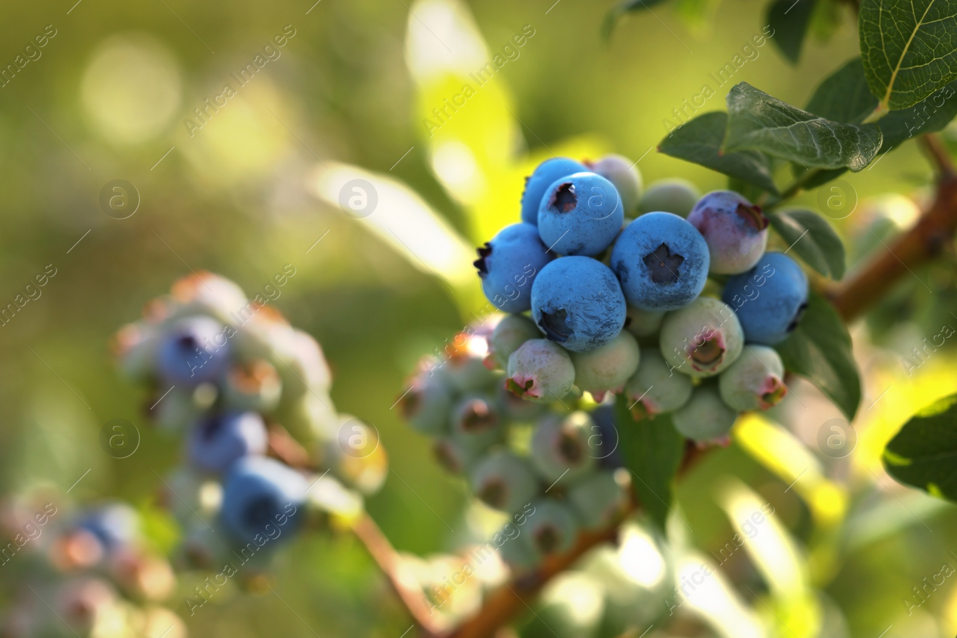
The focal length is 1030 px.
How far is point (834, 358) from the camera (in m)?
0.170
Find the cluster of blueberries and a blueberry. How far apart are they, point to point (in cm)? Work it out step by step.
Cluster of blueberries: pixel (641, 296), depth: about 15.0 cm
Blueberry: pixel (660, 262), depth: about 14.8 cm
Offset across the image: about 0.5 cm
Depth offset = 15.0 - 14.8 = 0.2 cm
Distance = sqrt(offset across the image^2 + depth offset^2) = sqrt(0.5^2 + 0.2^2) = 0.5 cm
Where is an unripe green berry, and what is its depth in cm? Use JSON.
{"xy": [701, 338], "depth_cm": 15.2}
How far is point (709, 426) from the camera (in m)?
0.163
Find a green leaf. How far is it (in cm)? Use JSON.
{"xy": [794, 132], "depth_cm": 13.8}
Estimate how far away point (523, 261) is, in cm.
15.3
